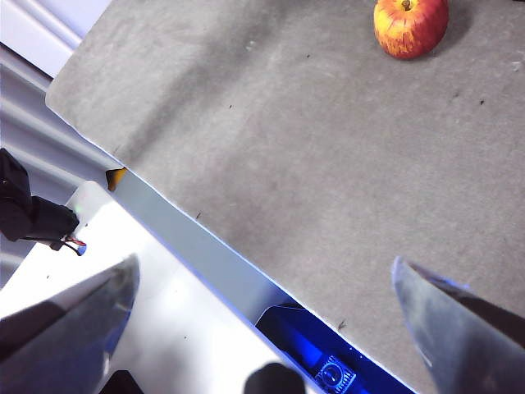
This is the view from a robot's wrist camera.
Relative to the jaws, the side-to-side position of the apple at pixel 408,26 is 13 centimeters right.
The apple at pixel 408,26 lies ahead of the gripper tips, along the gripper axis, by 27 centimeters.
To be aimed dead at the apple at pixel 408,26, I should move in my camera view up.
